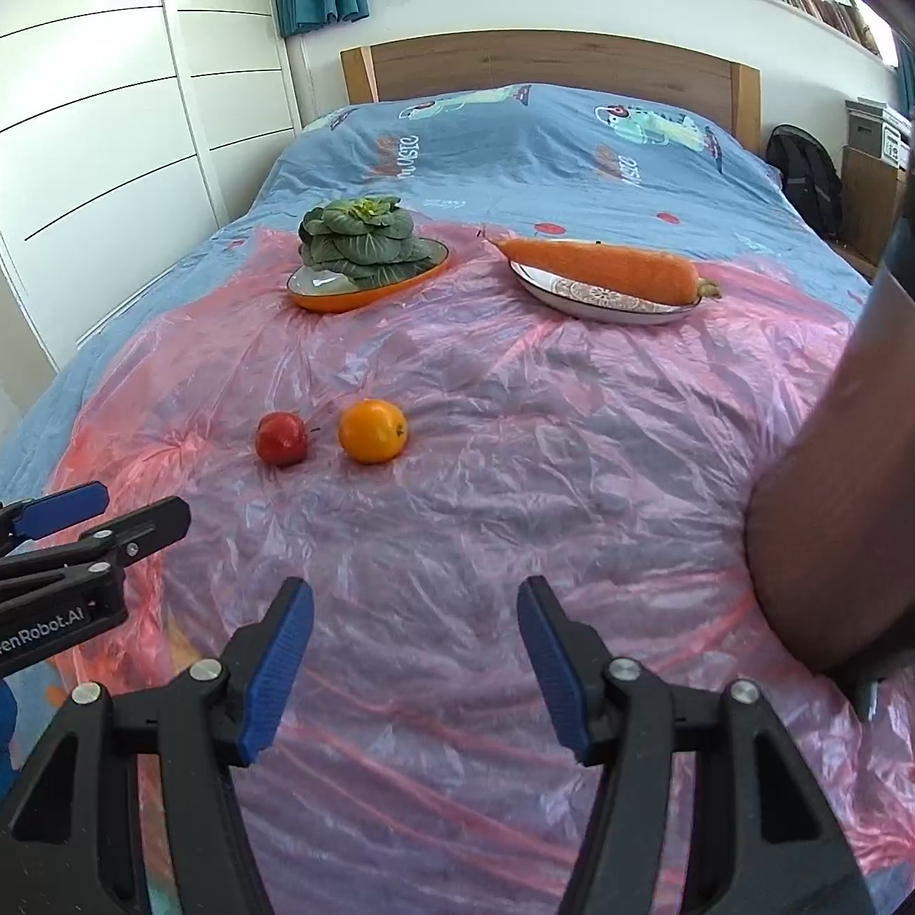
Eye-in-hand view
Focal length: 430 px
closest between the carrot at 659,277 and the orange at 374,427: The orange.
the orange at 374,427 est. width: 3.9 cm.
